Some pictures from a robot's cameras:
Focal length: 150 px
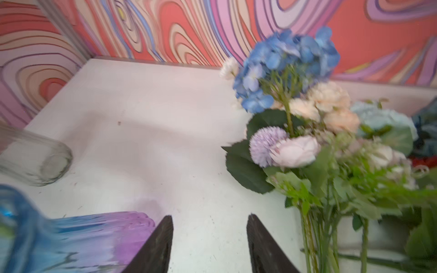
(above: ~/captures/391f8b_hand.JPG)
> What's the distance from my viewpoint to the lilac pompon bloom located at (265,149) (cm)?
22.9
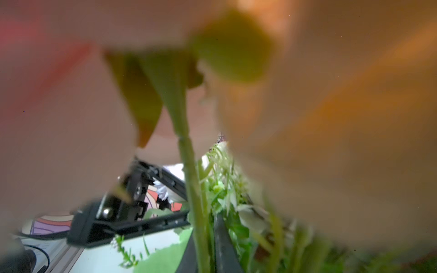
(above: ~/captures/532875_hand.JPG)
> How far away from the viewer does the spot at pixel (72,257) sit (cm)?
41.2
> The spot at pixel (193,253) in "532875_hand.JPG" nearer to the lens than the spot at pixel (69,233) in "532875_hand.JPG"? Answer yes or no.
yes
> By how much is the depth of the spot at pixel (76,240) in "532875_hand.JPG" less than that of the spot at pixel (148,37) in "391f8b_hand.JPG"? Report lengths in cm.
42.0
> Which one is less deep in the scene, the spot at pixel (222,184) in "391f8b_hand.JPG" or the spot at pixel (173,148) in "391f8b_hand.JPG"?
spot at pixel (222,184) in "391f8b_hand.JPG"
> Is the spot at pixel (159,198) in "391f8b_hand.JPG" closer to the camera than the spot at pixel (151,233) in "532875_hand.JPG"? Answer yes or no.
no
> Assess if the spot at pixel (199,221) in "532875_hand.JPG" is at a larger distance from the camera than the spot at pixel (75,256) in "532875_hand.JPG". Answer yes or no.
no
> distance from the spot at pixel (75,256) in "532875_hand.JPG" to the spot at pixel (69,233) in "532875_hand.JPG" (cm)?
49.0
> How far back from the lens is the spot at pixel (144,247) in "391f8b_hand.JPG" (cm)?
6.9
